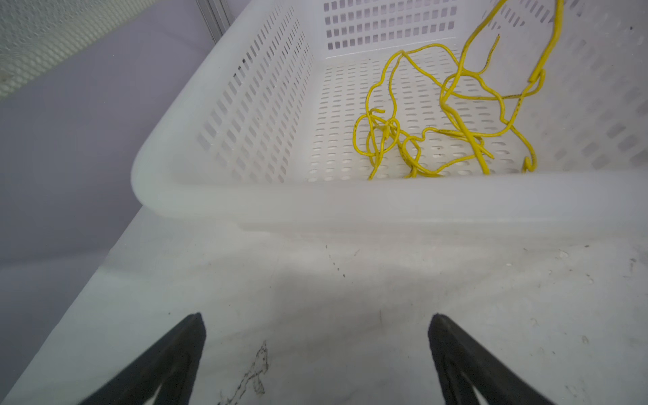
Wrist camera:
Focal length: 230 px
How far into the scene is the spot at pixel 106,123, counting from the camera? Use a full sentence. Answer: The z-distance from the camera to the spot at pixel 106,123 is 0.250 m.
How far into the scene is the spot at pixel 315,352, counting from the camera? Use a full sentence. Answer: The z-distance from the camera to the spot at pixel 315,352 is 0.139 m.
How far into the scene is the spot at pixel 288,382, counting from the camera? Use a full sentence. Answer: The z-distance from the camera to the spot at pixel 288,382 is 0.133 m.
How far into the scene is the spot at pixel 280,88, counting from the camera? Use a full sentence. Answer: The z-distance from the camera to the spot at pixel 280,88 is 0.222 m.
How far into the scene is the spot at pixel 550,161, counting from the camera? Use a full sentence. Answer: The z-distance from the camera to the spot at pixel 550,161 is 0.161 m.
How far into the scene is the spot at pixel 357,271, counting from the camera? Use a full sentence. Answer: The z-distance from the camera to the spot at pixel 357,271 is 0.161 m.
Give me the range from the camera to the spot at pixel 91,252. Use a full sentence. Answer: The photo places the spot at pixel 91,252 at a depth of 0.240 m.
What is the direct line distance between the spot at pixel 550,161 and the spot at pixel 280,88? Use a full sentence. Answer: The direct distance between the spot at pixel 550,161 and the spot at pixel 280,88 works out to 0.224 m.
